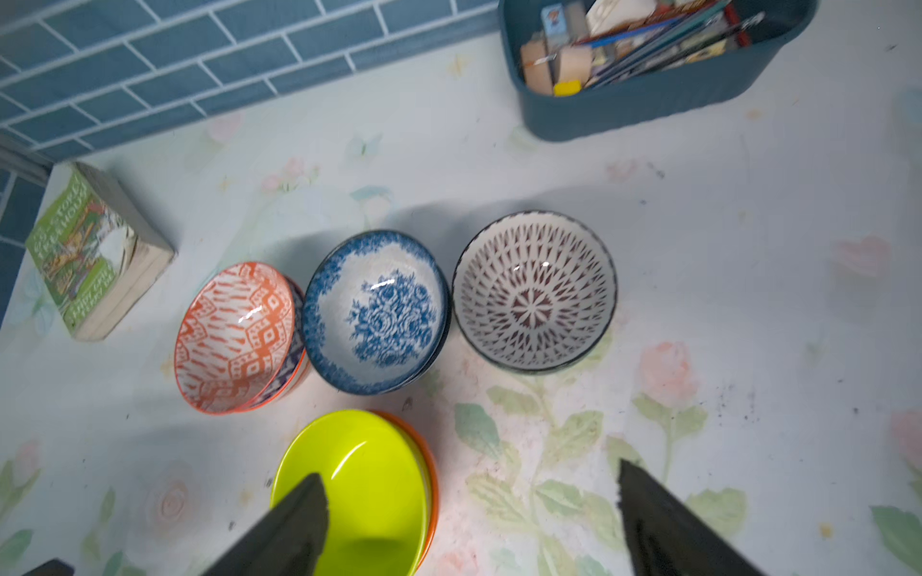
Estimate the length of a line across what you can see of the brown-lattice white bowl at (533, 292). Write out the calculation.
True span ≈ 11.6 cm
Edge pixels: (452, 296), (616, 287)
Span in pixels = sqrt((616 - 452)^2 + (296 - 287)^2) = 164 px
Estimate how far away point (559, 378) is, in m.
0.278
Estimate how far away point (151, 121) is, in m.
0.510
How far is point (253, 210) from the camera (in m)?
0.405
